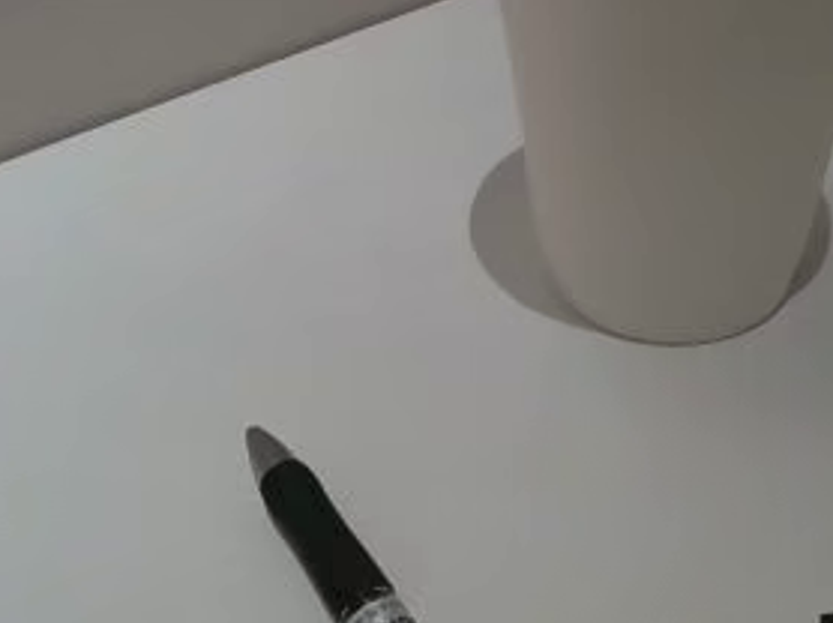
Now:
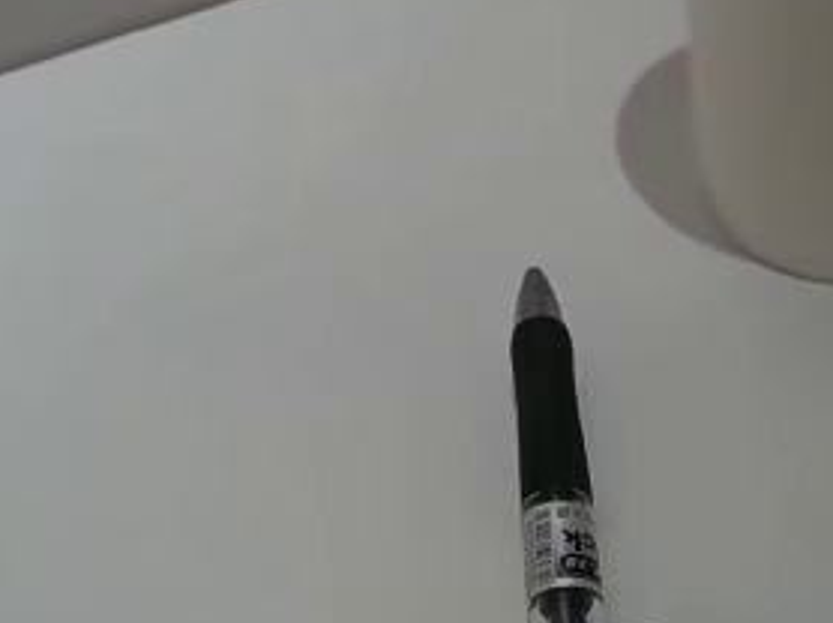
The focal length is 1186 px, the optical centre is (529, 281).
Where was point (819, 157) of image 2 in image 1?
[640, 235]
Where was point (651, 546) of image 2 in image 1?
[514, 591]
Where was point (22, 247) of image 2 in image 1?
out of view
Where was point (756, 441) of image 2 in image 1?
[604, 491]
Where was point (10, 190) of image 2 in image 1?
out of view
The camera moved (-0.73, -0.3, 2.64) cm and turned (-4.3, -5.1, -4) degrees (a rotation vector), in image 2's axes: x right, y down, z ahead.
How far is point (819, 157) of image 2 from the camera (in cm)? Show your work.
Match in image 1: (640, 235)
Lens distortion: small
With the camera's turn undone = (640, 235) rotated by (4.3, 5.1, 4) degrees = (755, 156)
Disparity in x = 755 − 819 = -64 px
Pixels from centre = 755 − 529 = 226 px
Depth = (focal length × move right − pixels from centre × move ahead) / disparity = (1186 × (-0.73) − 226 × 2.64) / (-64) = (-865.78 − 596.64) / (-64) = -1462.42 / (-64) = 22.9 cm
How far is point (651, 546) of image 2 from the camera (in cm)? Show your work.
Match in image 1: (514, 591)
Lens distortion: small
With the camera's turn undone = (514, 591) rotated by (4.3, 5.1, 4) degrees = (601, 500)
Disparity in x = 601 − 651 = -50 px
Pixels from centre = 601 − 529 = 72 px
Depth = (focal length × move right − pixels from centre × move ahead) / disparity = (1186 × (-0.73) − 72 × 2.64) / (-50) = (-865.78 − 190.08) / (-50) = -1055.86 / (-50) = 21.1 cm
